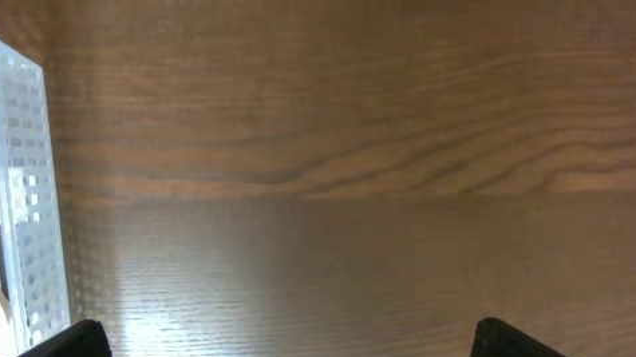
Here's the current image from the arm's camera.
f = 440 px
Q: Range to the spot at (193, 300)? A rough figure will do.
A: about 361 mm
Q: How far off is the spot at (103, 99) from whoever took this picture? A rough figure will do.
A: about 343 mm
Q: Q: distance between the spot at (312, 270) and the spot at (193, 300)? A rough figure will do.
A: about 106 mm
